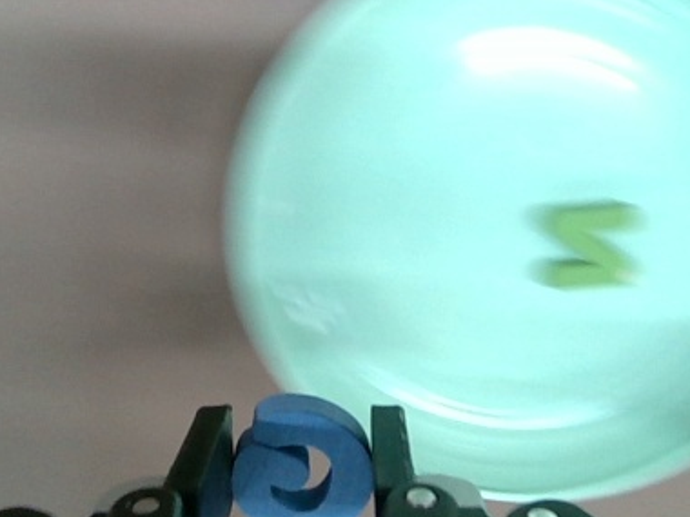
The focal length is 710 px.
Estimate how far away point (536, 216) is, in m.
0.25
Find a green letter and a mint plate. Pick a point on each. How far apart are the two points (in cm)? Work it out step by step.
Green letter: pixel (591, 245), depth ≈ 24.4 cm
Mint plate: pixel (360, 204), depth ≈ 25.0 cm
Gap across the image ≈ 8.1 cm
Depth gap = 25.0 - 24.4 = 0.6 cm
Total distance = sqrt(gap across the image^2 + depth gap^2) = sqrt(8.1^2 + 0.6^2) = 8.1 cm
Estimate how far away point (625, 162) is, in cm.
24.2
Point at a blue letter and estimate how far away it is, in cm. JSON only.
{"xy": [298, 468], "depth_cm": 14.6}
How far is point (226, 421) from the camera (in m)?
0.15
